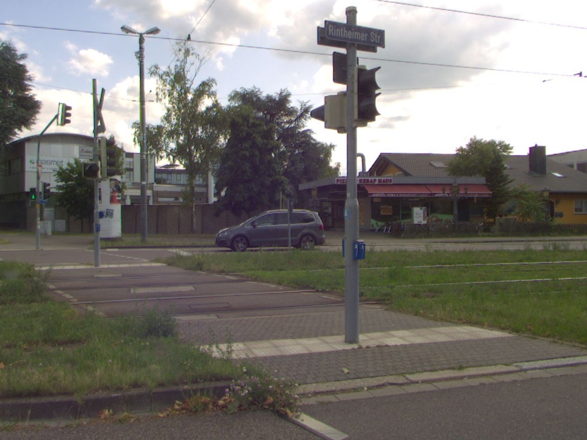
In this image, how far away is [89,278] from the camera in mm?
10981

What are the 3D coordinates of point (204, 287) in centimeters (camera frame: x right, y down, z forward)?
(-182, 132, 953)

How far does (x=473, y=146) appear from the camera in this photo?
3906 centimetres

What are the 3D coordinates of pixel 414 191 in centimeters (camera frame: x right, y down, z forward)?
(868, -202, 3503)

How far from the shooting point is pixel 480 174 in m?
38.8

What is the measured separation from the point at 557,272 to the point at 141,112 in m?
19.1

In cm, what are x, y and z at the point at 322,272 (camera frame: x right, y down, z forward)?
(73, 132, 1258)

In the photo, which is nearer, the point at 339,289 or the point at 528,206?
the point at 339,289

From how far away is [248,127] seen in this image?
1232 inches

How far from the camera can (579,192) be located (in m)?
43.2

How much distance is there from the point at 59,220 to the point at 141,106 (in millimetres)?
24276

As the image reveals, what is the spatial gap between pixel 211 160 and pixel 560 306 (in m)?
27.2

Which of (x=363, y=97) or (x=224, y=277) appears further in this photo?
(x=224, y=277)

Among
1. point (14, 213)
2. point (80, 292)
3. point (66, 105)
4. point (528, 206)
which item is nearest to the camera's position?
point (80, 292)

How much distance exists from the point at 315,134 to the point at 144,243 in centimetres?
4119

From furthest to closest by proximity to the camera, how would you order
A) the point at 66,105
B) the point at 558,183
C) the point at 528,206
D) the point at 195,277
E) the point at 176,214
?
the point at 558,183 → the point at 176,214 → the point at 528,206 → the point at 66,105 → the point at 195,277

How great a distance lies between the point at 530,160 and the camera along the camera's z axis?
4769cm

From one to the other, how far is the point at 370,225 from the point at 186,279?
26.8 meters

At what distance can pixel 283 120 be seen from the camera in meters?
66.3

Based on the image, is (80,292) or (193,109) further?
(193,109)

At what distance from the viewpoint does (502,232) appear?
33.7 m

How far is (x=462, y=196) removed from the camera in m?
35.5

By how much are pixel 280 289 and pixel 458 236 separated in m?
25.3
